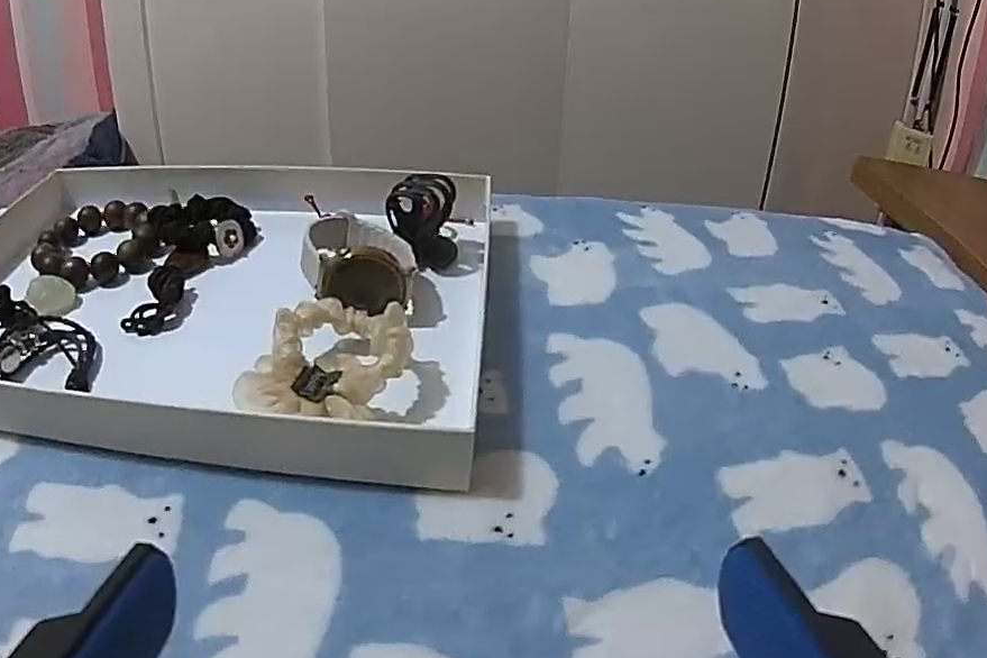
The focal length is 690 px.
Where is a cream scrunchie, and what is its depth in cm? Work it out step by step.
Location: (335, 361)
Endpoints: (269, 352), (409, 364)
Apparent size = √((409 - 269)² + (364 - 352)²) = 141 px
Real size ≈ 6.4 cm
Distance from the camera = focal length × real size / apparent size = 690 × 6.4 / 141 = 31.3 cm
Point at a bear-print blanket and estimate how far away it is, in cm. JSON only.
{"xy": [620, 394], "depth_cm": 32.8}
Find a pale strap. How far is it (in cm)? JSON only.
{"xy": [356, 272], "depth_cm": 34.5}
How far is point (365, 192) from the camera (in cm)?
46.0
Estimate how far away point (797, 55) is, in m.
1.052
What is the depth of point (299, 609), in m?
0.231
